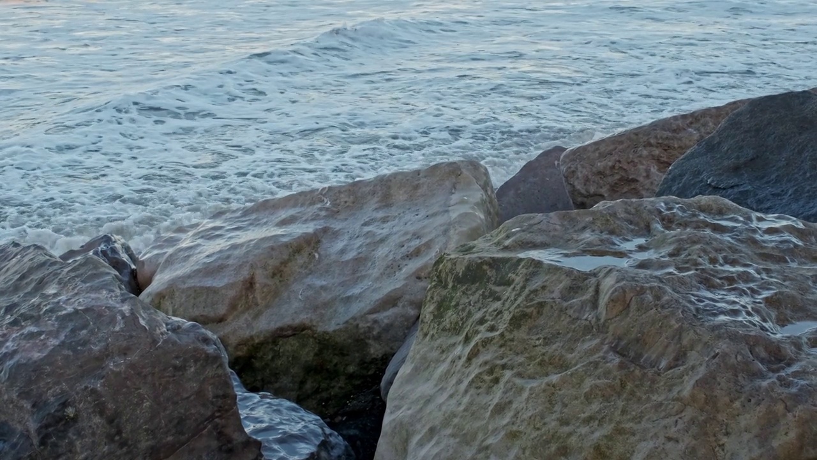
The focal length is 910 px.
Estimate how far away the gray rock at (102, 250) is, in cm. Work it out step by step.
Opposite edges: (60, 255), (140, 293)
Real span ≈ 42.4 cm
Apparent span = √((140 - 60)² + (293 - 255)²) = 89 px
Distance from the camera = focal length · real span / apparent span = 910 · 42.4 / 89 = 433.5 cm
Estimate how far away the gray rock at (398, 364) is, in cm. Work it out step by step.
Opposite edges: (417, 321), (381, 397)
Real span ≈ 29.5 cm
Apparent span = √((417 - 381)² + (397 - 321)²) = 84 px
Distance from the camera = focal length · real span / apparent span = 910 · 29.5 / 84 = 319.6 cm
